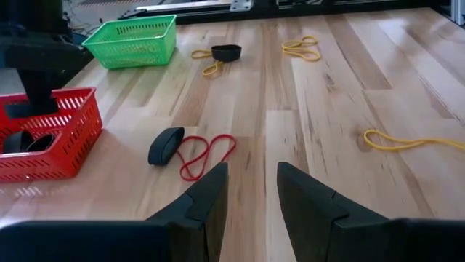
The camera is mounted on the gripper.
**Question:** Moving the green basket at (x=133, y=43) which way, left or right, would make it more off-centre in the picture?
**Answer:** Left.

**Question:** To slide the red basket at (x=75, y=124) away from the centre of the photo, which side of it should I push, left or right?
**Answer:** Right.

